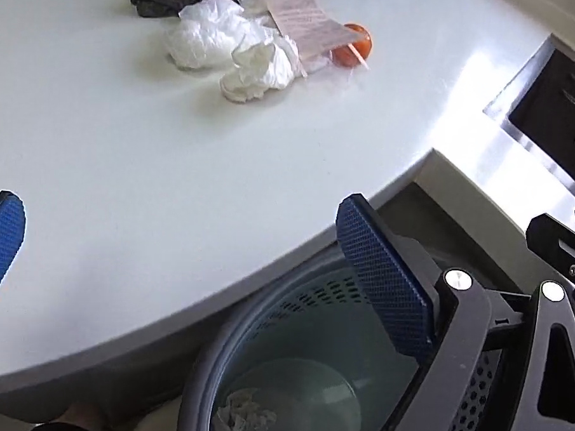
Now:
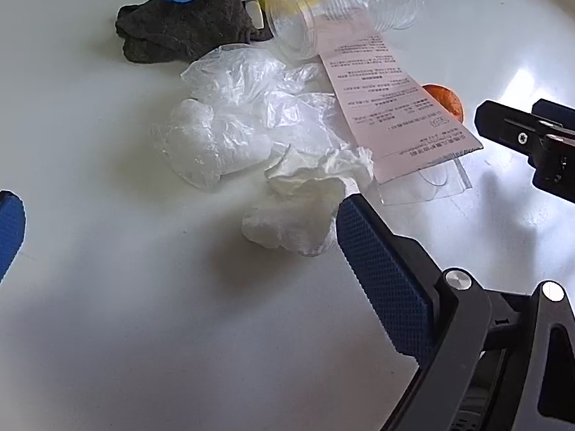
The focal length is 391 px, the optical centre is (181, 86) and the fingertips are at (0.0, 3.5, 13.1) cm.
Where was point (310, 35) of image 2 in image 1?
out of view
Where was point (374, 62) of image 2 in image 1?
[307, 13]
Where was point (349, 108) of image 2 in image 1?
[287, 34]
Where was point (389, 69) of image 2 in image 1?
[316, 16]
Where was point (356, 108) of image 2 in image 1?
[291, 34]
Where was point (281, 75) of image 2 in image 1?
[241, 15]
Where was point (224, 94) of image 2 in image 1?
[206, 16]
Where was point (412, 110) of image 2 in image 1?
[329, 33]
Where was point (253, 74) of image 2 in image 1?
[223, 9]
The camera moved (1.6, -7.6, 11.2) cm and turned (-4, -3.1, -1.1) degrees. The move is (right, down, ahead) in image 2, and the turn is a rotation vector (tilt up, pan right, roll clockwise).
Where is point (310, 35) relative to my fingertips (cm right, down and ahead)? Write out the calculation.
In image 1: out of view, so can't triangulate
Depth by eye ≈ 23.0 cm
Right of the camera ≈ 7.9 cm
Down from the camera ≈ -3.1 cm
From the fingertips = (right, down, depth) - fingertips = (7.9, -3.1, 23.0) - (0.0, 3.5, 13.1) = (7.9, -6.6, 9.9) cm
Is that point where the fingertips would close? no
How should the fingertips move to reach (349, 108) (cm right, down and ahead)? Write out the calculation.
In image 1: (287, 34)
Lens distortion: small
Without the rotation = (287, 34) rotated by (4, 3.1, 1.1) degrees = (313, 7)
Disparity in y = 7 - 108 = -101 px
Pixels from centre = 7 - 86 = -79 px
Depth = (focal length × move down - pixels from centre × move ahead) / disparity = (391 × (-7.6) - (-79) × 11.2) / (-101) = (-2971.6 - (-884.8)) / (-101) = -2086.8 / (-101) = 20.7 cm
Right of the camera ≈ 9.5 cm
Down from the camera ≈ 1.2 cm
From the fingertips = (right, down, depth) - fingertips = (9.5, 1.2, 20.7) - (0.0, 3.5, 13.1) = (9.5, -2.3, 7.6) cm
Is that point where the fingertips would close? no
